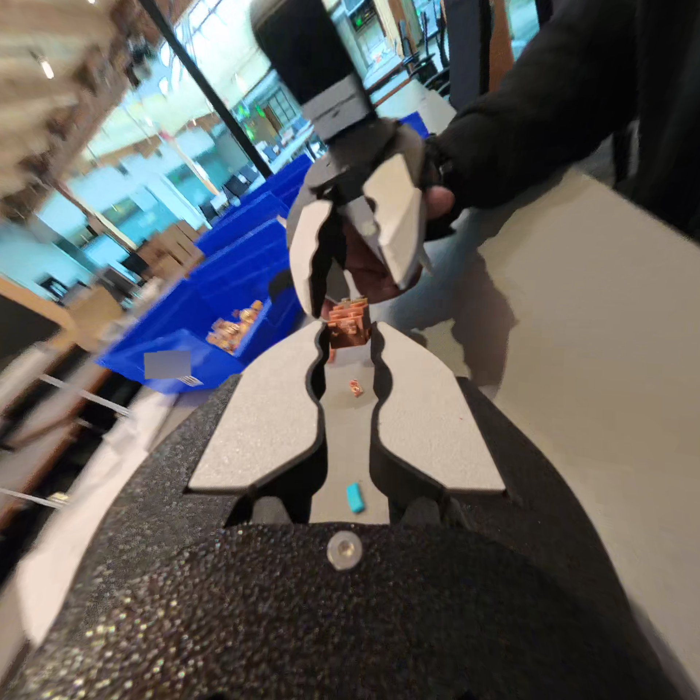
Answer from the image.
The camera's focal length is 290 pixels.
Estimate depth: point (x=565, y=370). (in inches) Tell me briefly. 6.6 inches from the camera.
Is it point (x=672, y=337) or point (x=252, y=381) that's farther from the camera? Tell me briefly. point (x=672, y=337)
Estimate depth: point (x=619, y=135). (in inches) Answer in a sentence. It's about 25.0 inches away.
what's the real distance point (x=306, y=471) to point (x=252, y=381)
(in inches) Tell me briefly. Around 1.4 inches, point to point.
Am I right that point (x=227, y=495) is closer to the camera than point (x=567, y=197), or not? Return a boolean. True
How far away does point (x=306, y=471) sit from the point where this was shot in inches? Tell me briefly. Estimated at 2.8 inches.
